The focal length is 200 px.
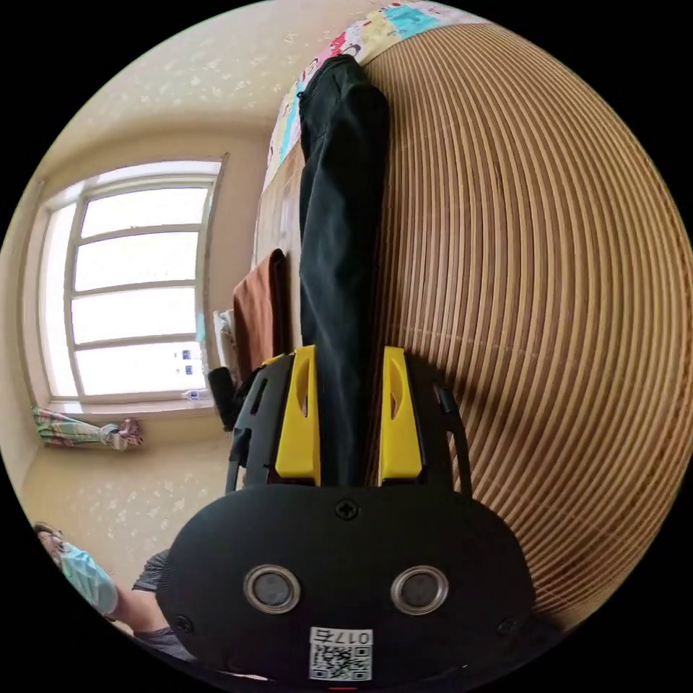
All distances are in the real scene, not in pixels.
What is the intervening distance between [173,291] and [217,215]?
0.79 metres

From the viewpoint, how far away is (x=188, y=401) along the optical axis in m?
1.62

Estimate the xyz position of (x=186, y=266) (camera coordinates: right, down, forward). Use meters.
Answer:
(-1.483, -0.810, 1.407)

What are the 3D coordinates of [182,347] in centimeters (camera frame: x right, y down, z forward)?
(-154.2, -6.9, 152.5)

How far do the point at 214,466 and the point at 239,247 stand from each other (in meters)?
1.93

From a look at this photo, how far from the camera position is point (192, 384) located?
5.352 feet

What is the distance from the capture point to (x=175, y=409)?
1478 mm

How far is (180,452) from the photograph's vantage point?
145.2 centimetres

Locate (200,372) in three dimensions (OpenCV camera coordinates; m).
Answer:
(-1.420, 0.164, 1.645)

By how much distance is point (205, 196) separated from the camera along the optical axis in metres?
1.29

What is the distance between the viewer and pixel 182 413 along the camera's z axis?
59.69 inches

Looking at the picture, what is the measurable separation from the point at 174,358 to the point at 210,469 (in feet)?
3.55

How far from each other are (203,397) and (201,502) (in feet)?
3.27

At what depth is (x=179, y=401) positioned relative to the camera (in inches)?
62.22

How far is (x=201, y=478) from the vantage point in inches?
50.16

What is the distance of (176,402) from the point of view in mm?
1559
